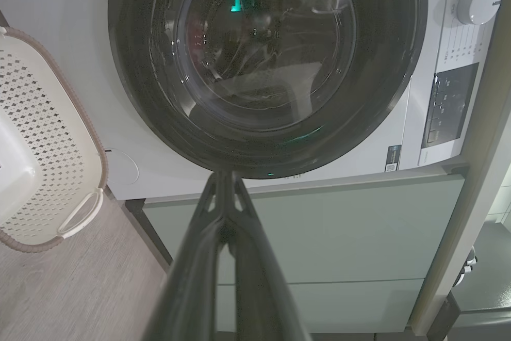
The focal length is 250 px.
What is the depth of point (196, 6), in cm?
42.4
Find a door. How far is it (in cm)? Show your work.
Position in the image: (135, 73)
Edge pixels: (119, 74), (412, 74)
Size in pixels = 412 - 119 = 293 px
Physical size ≈ 48.9 cm
Depth = focal length * physical size / size in pixels = 250 * 48.9 / 293 = 41.7 cm
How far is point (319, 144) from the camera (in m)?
0.48
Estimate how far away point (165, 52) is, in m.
0.44
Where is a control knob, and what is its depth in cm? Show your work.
Position in the image: (478, 3)
Edge pixels: (456, 3), (499, 5)
Size in pixels = sqrt((499 - 456)^2 + (5 - 3)^2) = 43 px
Physical size ≈ 6.2 cm
Depth = focal length * physical size / size in pixels = 250 * 6.2 / 43 = 36.0 cm
